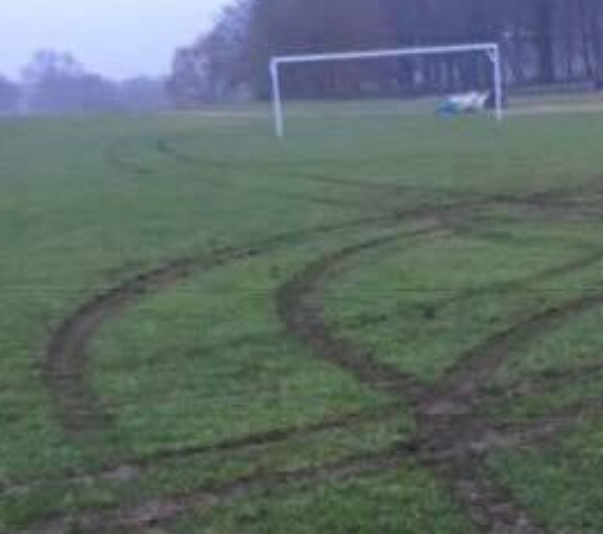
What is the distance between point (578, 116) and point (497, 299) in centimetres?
4448

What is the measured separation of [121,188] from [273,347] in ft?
67.9

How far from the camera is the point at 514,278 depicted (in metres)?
16.8

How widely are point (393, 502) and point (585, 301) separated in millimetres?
6695

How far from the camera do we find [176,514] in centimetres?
904

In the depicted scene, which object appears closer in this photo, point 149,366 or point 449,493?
point 449,493

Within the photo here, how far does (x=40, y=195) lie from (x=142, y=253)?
1266 cm

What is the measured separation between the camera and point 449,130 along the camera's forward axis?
52.1 metres

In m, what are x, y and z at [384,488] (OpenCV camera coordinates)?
(0.55, 1.48, 9.22)

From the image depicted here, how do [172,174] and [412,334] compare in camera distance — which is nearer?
[412,334]

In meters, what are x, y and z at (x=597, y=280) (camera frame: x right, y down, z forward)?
(3.52, 0.16, 16.29)

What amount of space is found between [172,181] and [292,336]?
2152 centimetres

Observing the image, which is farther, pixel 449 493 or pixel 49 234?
pixel 49 234

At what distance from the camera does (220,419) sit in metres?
11.3

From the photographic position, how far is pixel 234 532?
28.2 ft

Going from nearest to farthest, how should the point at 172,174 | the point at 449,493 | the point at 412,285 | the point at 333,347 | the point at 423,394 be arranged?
the point at 449,493
the point at 423,394
the point at 333,347
the point at 412,285
the point at 172,174

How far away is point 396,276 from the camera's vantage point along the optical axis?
17806 millimetres

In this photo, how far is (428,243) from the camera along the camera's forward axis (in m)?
20.6

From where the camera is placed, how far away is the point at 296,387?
39.9 feet

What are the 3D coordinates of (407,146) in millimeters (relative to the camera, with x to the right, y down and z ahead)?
(3307, -3732, 43131)

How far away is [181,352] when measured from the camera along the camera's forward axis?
14.0 meters

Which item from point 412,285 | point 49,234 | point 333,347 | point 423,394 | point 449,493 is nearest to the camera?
point 449,493

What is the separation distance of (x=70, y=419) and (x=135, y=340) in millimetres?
3098
